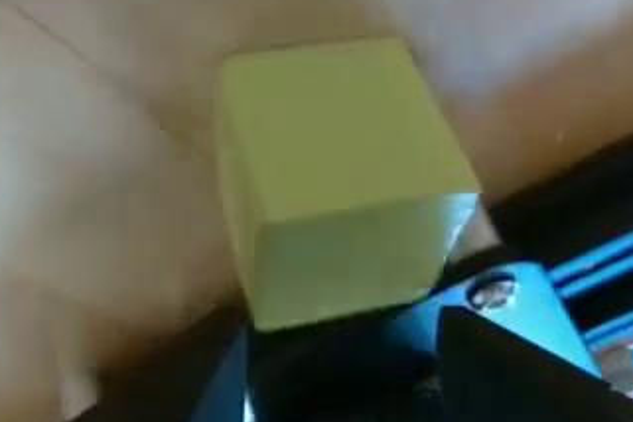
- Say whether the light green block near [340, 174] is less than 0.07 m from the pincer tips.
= yes
